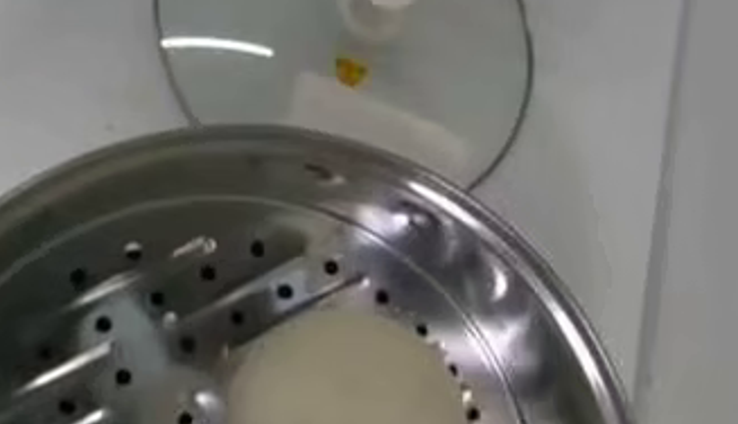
The distance from the camera to the spot at pixel (267, 152) is 27.5 cm.
Between the spot at pixel (188, 377) and the spot at pixel (328, 23), the one that lies farther from the camera is the spot at pixel (328, 23).
The spot at pixel (111, 192) sits 27.7 cm from the camera.
As the crow flies, the spot at pixel (111, 192) to the spot at pixel (691, 348) is 43.2 cm.
The distance from the camera to the spot at pixel (675, 244) is 59.6 cm.
Between the spot at pixel (691, 348) and the spot at pixel (1, 343), the one lying at greater depth is the spot at pixel (691, 348).
distance from the spot at pixel (188, 377) to the spot at pixel (675, 244) is roughly 43.0 cm
